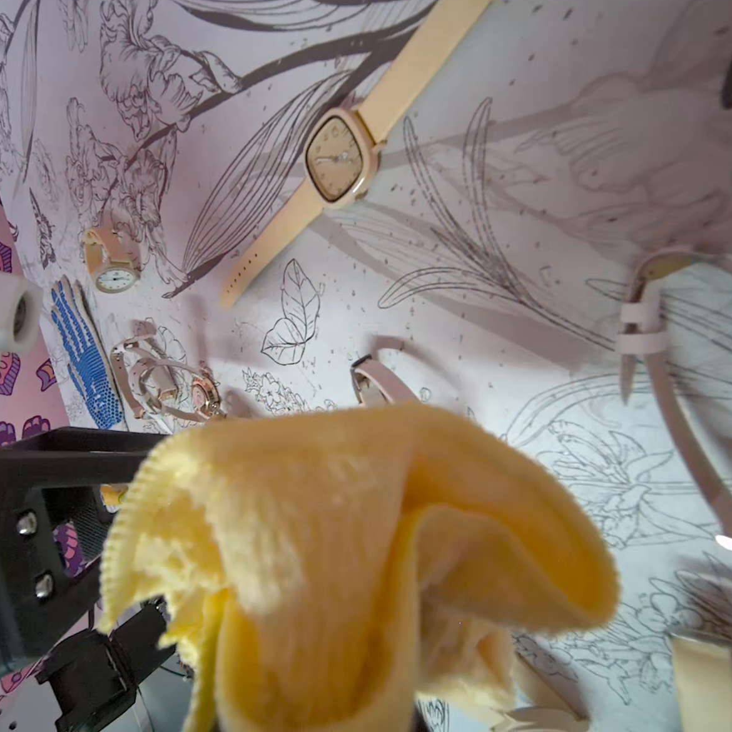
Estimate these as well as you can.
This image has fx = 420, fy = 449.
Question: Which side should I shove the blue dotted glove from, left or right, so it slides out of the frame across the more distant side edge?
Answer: Left

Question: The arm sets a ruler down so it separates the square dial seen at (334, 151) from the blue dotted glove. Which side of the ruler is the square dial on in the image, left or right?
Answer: Right

